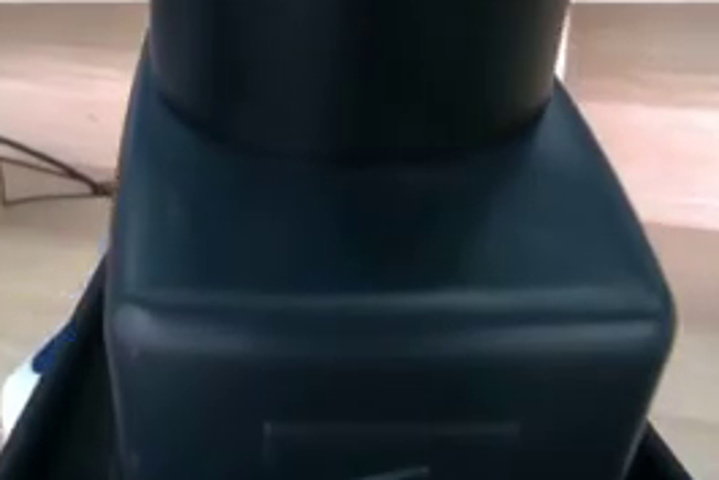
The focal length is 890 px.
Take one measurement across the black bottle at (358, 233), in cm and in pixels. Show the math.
True span ≈ 3.7 cm
Opposite edges: (112, 233), (641, 233)
Span in the image = 641 − 112 = 529 px
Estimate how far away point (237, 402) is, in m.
0.06
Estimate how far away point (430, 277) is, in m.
0.06
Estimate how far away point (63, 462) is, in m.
0.09
